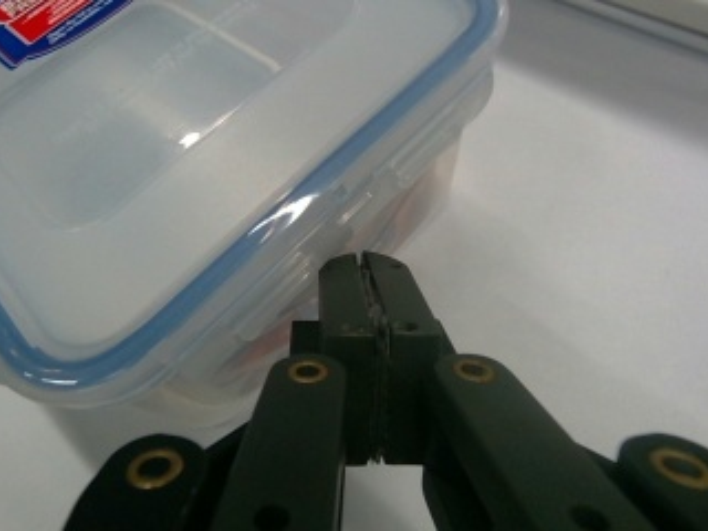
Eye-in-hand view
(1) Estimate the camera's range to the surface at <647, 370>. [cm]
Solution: 13.4 cm
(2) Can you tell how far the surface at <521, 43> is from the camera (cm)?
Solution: 19.3 cm
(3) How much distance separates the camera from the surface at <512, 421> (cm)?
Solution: 6.2 cm
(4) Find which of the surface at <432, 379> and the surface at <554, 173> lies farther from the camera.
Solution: the surface at <554, 173>
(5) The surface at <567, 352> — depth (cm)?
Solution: 13.8 cm
